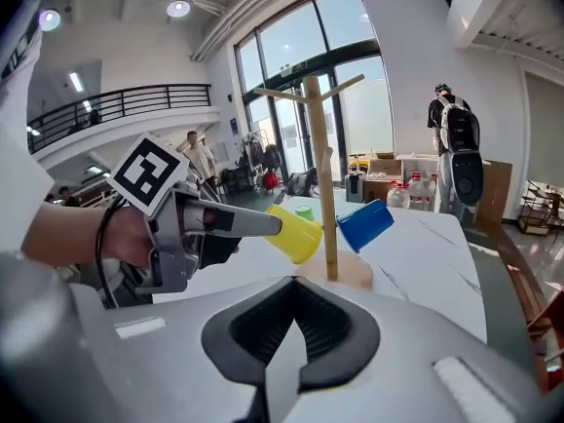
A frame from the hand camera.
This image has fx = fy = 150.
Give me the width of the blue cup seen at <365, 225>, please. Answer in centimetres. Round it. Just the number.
5
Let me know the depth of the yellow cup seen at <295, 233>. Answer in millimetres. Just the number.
188
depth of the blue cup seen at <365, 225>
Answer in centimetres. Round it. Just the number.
21
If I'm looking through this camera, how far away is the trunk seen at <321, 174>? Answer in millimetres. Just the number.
199
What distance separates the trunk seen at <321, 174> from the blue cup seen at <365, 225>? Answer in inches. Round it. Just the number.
4
